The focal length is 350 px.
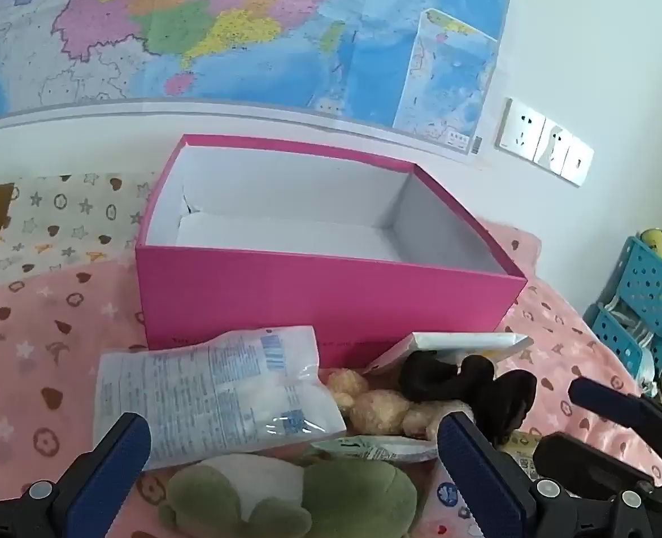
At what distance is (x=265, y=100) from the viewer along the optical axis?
384 millimetres

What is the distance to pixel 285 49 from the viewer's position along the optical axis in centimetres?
35.2

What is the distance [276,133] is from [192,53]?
14.8 cm

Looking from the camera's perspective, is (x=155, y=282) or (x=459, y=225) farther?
(x=459, y=225)

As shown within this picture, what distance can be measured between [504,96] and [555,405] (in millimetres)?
423

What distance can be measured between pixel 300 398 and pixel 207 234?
0.824 feet

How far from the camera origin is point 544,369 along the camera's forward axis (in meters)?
0.33

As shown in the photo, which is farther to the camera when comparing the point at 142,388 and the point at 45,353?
the point at 45,353

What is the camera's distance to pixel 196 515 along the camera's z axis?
0.11 metres

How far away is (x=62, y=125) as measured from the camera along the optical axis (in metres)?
0.32

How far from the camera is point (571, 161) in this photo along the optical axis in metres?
0.52

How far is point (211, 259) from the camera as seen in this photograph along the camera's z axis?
18.2cm

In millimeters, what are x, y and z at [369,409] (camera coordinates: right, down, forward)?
(25, 85, 200)

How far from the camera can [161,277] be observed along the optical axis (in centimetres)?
18.1

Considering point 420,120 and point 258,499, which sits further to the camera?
point 420,120

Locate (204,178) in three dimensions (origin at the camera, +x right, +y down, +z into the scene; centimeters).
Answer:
(-14.5, -11.0, 38.3)

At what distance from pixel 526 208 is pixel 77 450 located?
691mm
